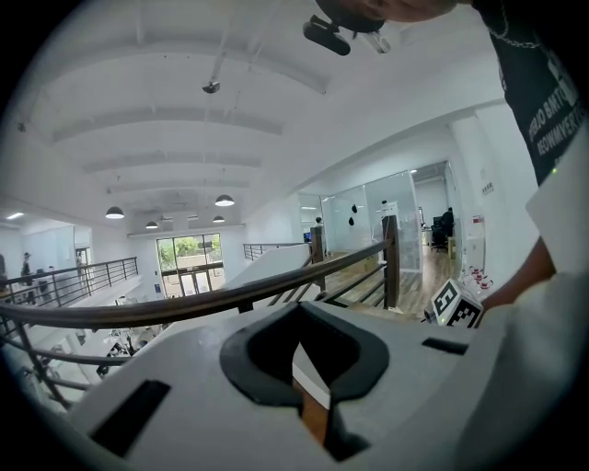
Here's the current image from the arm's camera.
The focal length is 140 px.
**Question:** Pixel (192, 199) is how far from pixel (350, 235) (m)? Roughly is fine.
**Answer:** About 6.5 m.

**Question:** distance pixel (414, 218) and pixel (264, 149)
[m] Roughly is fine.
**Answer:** About 4.4 m.

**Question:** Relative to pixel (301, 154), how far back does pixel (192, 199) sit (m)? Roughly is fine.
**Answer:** About 2.5 m.

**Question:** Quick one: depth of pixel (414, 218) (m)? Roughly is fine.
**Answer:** About 2.7 m.

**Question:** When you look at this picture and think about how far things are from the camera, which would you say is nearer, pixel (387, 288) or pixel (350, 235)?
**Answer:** Pixel (387, 288).

